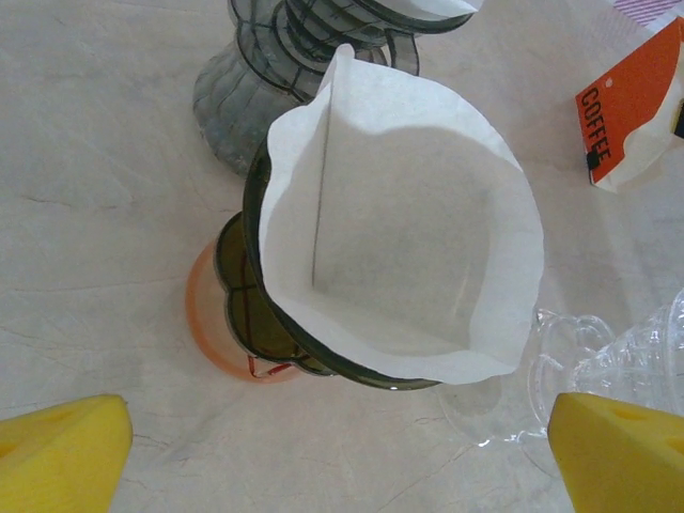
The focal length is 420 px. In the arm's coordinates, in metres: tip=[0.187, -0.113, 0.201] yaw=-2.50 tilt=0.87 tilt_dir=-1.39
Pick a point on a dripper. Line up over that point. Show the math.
Dripper: at (245, 306)
Going straight down, the gripper lands at: (191, 399)
Error right in the image ~ 0.005 m
Error up in the image ~ 0.041 m
Image right, in the arm's axes = (cos(yaw), sin(yaw)) = (cos(-2.50), sin(-2.50)) = (-0.801, -0.598)
Image up, in the arm's axes = (-sin(yaw), cos(yaw)) = (0.598, -0.801)
Move = error right * image right + error up * image up = 0.005 * (-0.801, -0.598) + 0.041 * (0.598, -0.801) = (0.021, -0.036) m
Target = tip + move = (0.187, -0.113) + (0.021, -0.036) = (0.208, -0.149) m
Length of the move = sqrt(0.021**2 + (-0.036)**2) = 0.042 m
Lined up before moving (within 0.02 m)? 0.042 >= 0.02, so no
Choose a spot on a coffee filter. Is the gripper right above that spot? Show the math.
Coffee filter: at (395, 235)
Going straight down, the gripper lands at: (191, 399)
Error right in the image ~ 0.056 m
Error up in the image ~ 0.069 m
Image right, in the arm's axes = (cos(yaw), sin(yaw)) = (cos(-2.50), sin(-2.50)) = (-0.801, -0.598)
Image up, in the arm's axes = (-sin(yaw), cos(yaw)) = (0.598, -0.801)
Move = error right * image right + error up * image up = 0.056 * (-0.801, -0.598) + 0.069 * (0.598, -0.801) = (-0.004, -0.089) m
Target = tip + move = (0.187, -0.113) + (-0.004, -0.089) = (0.183, -0.202) m
Length of the move = sqrt((-0.004)**2 + (-0.089)**2) = 0.089 m
Lined up (within 0.02 m)? 0.089 >= 0.02, so no
